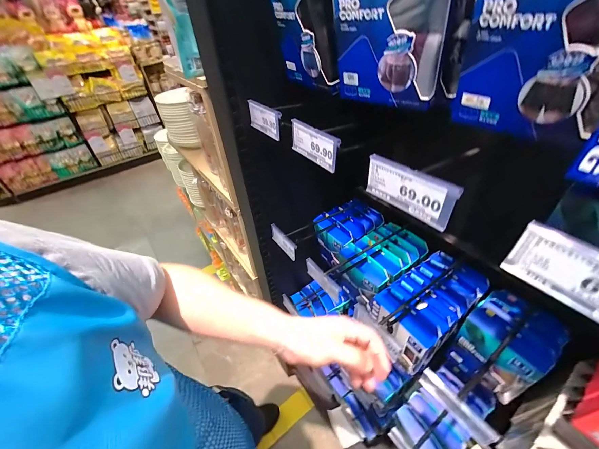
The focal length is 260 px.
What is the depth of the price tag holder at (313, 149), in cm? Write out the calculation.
Endpoints: (291, 120), (340, 143)
Actual size ≈ 7.7 cm
Size in pixels = sqrt((340 - 291)^2 + (143 - 120)^2) = 54 px
Depth = focal length * actual size / size in pixels = 260 * 7.7 / 54 = 37.1 cm
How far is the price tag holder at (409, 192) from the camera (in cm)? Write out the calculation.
Endpoints: (369, 170), (453, 210)
Actual size ≈ 9.9 cm
Size in pixels = sqrt((453 - 369)^2 + (210 - 170)^2) = 93 px
Depth = focal length * actual size / size in pixels = 260 * 9.9 / 93 = 27.7 cm
